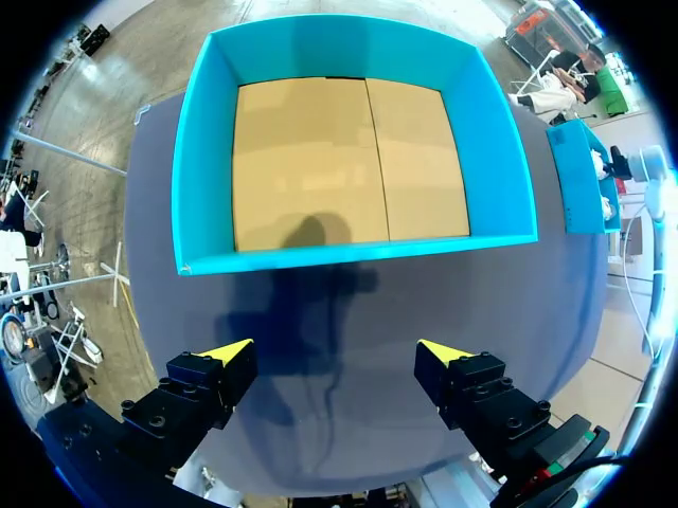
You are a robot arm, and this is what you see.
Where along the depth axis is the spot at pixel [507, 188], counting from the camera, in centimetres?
That's 21.8 centimetres.
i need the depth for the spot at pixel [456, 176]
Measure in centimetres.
It's roughly 31.0 centimetres from the lens.
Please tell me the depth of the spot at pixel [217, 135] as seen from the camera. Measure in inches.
Depth: 8.5 inches.
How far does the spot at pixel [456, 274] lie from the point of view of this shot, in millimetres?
Somewhere near 323 millimetres.
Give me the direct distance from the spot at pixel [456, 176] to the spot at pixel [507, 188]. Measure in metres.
It comes to 0.106 metres.
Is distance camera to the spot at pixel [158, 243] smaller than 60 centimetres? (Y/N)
Y
